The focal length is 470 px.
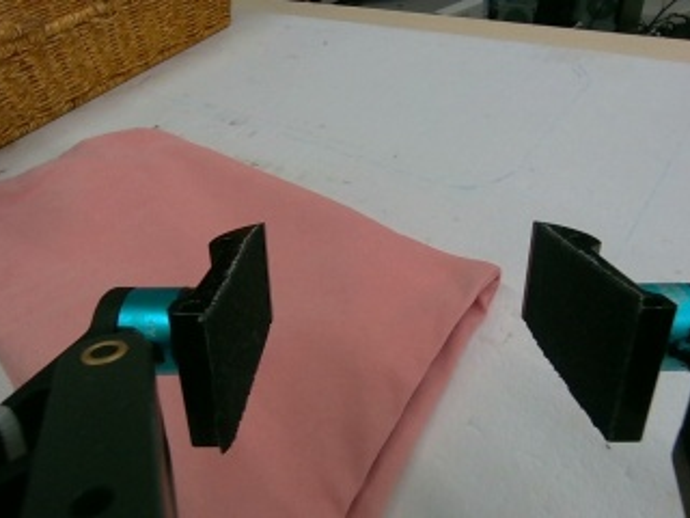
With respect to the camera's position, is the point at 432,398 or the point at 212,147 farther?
the point at 212,147

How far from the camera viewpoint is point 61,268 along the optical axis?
11.46 inches

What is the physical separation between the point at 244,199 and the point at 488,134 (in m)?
0.17

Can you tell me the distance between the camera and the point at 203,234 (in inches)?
11.34

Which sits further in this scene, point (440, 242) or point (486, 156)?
point (486, 156)

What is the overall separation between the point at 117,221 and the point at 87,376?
0.28m

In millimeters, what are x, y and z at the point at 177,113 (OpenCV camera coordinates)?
(-150, -131, 422)

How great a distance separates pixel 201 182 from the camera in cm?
32.8

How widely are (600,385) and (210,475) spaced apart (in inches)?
5.89

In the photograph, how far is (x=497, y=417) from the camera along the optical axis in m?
0.18

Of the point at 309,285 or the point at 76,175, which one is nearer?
the point at 309,285

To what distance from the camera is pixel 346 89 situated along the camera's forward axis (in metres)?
0.39

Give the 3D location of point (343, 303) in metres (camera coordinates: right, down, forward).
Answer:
(0.000, 0.022, 0.230)

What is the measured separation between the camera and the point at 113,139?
39.3cm

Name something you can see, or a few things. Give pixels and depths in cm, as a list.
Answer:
- basket (57,55): 43.1 cm

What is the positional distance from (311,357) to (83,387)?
154 mm

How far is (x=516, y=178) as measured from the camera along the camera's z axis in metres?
0.27

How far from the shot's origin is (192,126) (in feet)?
1.30
